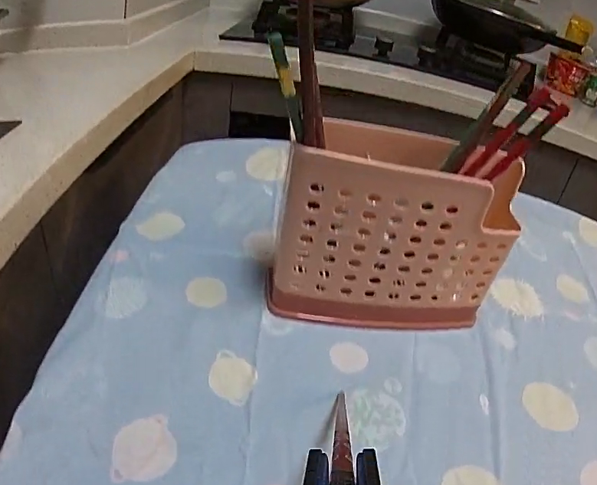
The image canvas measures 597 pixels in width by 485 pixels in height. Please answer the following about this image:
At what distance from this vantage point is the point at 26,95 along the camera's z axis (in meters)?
0.58

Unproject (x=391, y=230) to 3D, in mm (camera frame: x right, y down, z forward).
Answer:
(63, -9, 322)

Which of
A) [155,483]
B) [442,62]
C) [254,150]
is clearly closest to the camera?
[155,483]

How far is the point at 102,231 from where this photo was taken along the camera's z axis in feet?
1.95

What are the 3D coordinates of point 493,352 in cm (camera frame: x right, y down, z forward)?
(16.7, 9.1, 37.2)

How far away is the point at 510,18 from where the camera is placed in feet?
2.91

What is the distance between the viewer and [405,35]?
1.24 m

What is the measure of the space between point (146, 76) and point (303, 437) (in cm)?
58.3

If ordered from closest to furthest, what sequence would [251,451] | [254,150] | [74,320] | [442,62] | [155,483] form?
[155,483]
[251,451]
[74,320]
[254,150]
[442,62]

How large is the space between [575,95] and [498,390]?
1.18 meters

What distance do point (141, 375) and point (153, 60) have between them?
61.0 cm

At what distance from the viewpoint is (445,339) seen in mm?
377

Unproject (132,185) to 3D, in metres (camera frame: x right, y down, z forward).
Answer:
(-0.248, -0.093, 0.676)

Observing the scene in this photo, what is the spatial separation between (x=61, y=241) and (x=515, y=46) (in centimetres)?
101.1

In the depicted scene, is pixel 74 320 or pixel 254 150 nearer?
pixel 74 320

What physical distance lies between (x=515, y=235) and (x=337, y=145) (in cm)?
15.0

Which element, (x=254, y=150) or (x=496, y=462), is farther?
(x=254, y=150)

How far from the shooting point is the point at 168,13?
965 mm

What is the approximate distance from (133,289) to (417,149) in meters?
0.25

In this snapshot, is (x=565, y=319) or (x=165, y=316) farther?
(x=565, y=319)

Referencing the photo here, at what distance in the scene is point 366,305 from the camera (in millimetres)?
367

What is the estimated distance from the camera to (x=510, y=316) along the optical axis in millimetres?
413

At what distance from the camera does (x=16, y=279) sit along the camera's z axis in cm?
38.9
